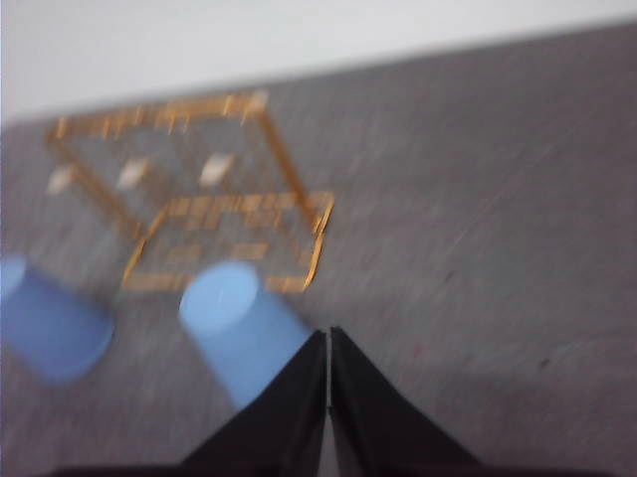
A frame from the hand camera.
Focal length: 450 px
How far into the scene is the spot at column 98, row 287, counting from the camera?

52.2 cm

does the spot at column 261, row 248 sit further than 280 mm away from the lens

Yes

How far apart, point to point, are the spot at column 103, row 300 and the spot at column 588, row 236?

49.6 cm

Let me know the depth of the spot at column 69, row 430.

39.7 cm

